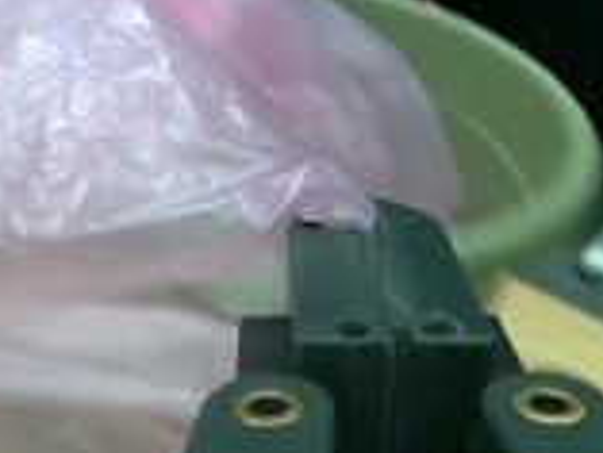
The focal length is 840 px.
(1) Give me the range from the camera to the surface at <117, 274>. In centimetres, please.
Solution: Approximately 12 centimetres
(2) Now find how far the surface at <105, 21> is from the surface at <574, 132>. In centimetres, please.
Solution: Approximately 16 centimetres
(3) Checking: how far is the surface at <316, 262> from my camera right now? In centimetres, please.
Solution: Approximately 9 centimetres
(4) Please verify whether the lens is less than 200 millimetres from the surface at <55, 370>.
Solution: Yes
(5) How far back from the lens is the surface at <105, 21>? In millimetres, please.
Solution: Approximately 126 millimetres
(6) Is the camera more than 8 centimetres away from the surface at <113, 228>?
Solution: Yes
